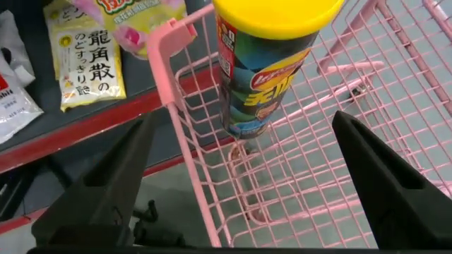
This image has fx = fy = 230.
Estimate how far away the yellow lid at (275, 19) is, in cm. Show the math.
Physical size ≈ 5.0 cm
Endpoints: (225, 19), (331, 19)
Apparent size = 331 − 225 = 106 px
Depth = focal length × physical size / apparent size = 230 × 5.0 / 106 = 10.8 cm
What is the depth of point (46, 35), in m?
0.504
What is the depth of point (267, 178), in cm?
87.8
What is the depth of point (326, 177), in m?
0.855
